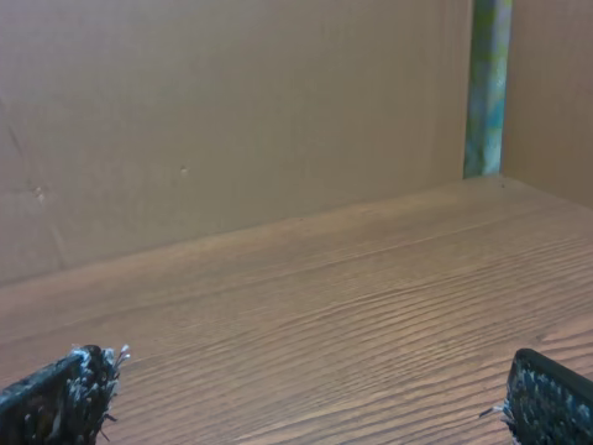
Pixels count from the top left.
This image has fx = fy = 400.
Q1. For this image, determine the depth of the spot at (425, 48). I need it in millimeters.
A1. 610mm

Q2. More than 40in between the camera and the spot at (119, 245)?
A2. no

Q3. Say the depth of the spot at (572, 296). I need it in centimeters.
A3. 38cm

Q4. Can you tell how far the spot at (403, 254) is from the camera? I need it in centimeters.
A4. 50cm

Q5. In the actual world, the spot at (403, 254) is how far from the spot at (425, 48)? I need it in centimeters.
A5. 33cm

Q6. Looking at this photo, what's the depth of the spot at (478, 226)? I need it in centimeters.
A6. 54cm

